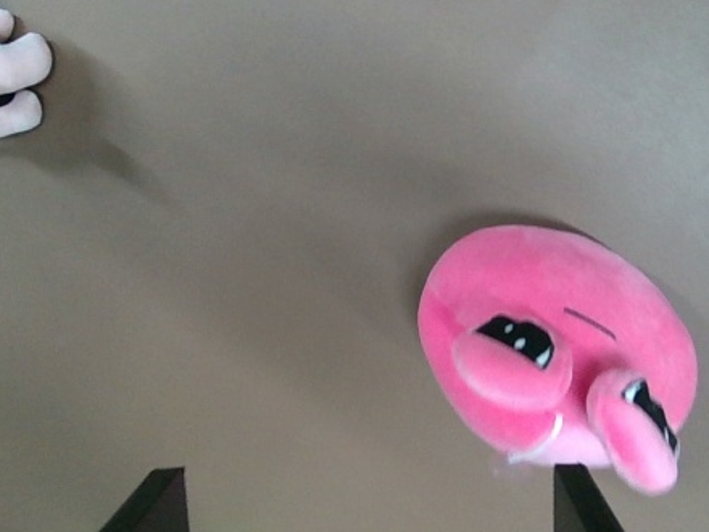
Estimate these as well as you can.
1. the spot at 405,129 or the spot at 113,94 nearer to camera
The spot at 405,129.
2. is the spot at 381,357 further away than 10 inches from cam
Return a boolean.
True
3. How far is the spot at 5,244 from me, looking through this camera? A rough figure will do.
~26 inches.
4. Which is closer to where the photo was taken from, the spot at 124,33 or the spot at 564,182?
The spot at 564,182.
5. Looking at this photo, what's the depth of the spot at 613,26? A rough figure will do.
~17 inches.
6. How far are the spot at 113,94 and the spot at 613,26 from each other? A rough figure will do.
~17 inches.
